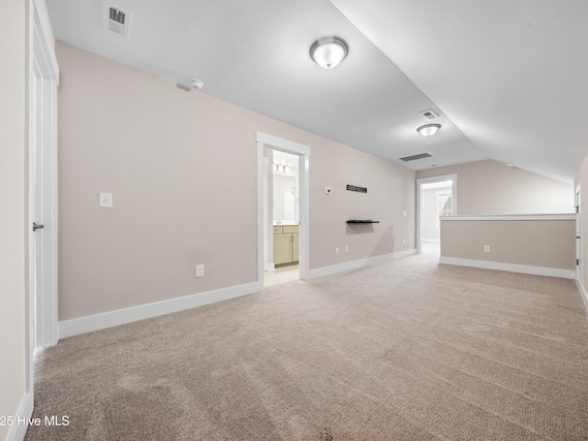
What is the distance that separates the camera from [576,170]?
3582mm

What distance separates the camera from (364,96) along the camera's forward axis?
2.81m

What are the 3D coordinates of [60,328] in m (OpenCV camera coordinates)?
(-1.81, 0.85, 2.08)

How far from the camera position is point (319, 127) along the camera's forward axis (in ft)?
12.5

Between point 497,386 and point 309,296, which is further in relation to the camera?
point 309,296

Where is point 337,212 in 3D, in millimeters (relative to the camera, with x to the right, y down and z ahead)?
(788, -146, 4501)

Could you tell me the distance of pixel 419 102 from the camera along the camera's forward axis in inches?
114

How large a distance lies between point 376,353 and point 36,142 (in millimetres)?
2901

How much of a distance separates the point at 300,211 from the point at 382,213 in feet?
8.31

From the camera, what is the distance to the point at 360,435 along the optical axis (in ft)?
3.52

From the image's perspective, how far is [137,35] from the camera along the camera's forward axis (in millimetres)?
1984

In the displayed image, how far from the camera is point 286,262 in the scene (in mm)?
5330

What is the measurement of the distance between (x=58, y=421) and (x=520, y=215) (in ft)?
19.7

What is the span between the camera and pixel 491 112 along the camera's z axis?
2.61m

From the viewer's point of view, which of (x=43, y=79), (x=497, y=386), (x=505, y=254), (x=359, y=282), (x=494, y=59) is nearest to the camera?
(x=497, y=386)

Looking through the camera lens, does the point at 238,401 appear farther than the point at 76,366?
No

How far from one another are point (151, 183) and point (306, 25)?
1.92 metres

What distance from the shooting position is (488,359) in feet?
5.28

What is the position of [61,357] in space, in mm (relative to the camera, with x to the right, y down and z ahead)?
(-1559, 927, 1798)

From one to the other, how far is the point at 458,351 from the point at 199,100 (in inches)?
129

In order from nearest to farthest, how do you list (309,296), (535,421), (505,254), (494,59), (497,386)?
(535,421), (497,386), (494,59), (309,296), (505,254)

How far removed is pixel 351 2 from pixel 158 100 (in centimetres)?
196
